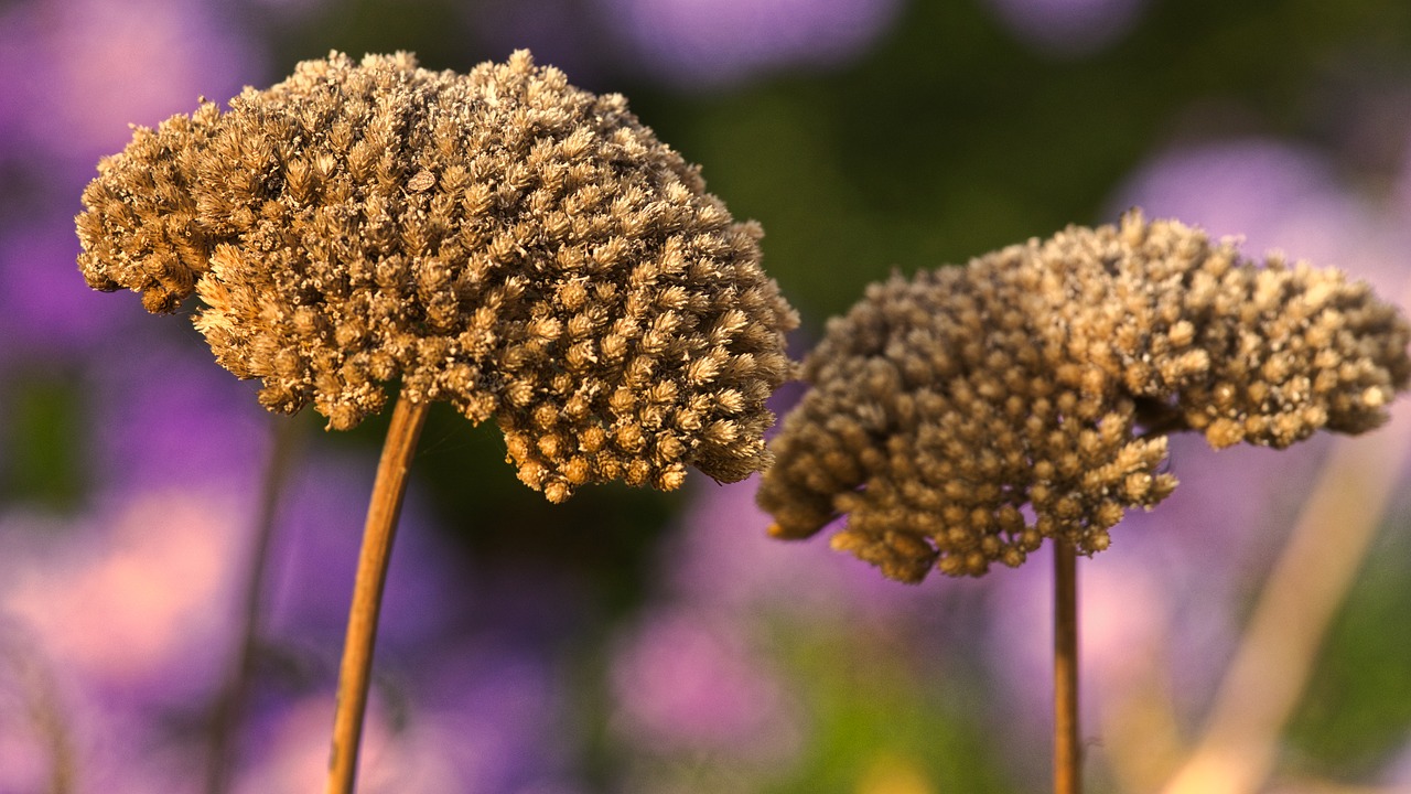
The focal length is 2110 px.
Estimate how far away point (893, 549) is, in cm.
27.0
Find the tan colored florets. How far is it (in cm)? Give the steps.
Location: (456, 266)
Opposite edges: (100, 164), (784, 356)
Apparent span = sqrt((784 - 100)^2 + (356 - 164)^2) = 710 px
Actual span: about 8.0 cm
Distance from the camera = focal length * actual span / apparent span = 2110 * 8.0 / 710 = 23.8 cm
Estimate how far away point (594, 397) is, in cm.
23.7
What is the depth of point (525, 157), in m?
0.24
